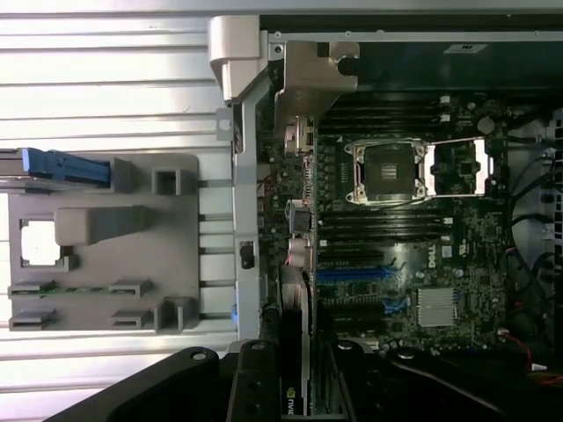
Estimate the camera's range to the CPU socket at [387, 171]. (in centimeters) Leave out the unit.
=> 39.6
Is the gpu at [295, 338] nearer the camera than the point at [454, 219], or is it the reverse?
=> gpu at [295, 338]
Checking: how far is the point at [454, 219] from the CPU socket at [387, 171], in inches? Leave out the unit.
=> 3.9
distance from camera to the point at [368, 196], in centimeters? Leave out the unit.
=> 39.7
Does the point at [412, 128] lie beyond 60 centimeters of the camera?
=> no
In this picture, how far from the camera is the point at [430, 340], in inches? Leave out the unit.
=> 16.1
